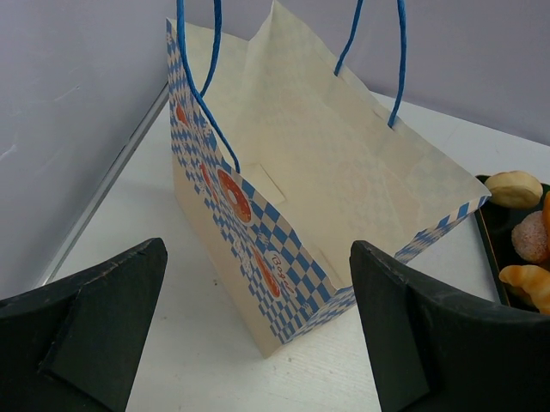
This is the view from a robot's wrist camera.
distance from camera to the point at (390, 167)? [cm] Roughly 31.2 cm from the viewpoint.
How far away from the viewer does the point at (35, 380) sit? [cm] 7.0 cm or so.
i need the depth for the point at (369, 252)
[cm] The point at (369, 252) sits about 12.2 cm away.
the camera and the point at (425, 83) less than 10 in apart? No.
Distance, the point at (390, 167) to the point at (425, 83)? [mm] About 480 mm.
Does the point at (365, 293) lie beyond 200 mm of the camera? No.
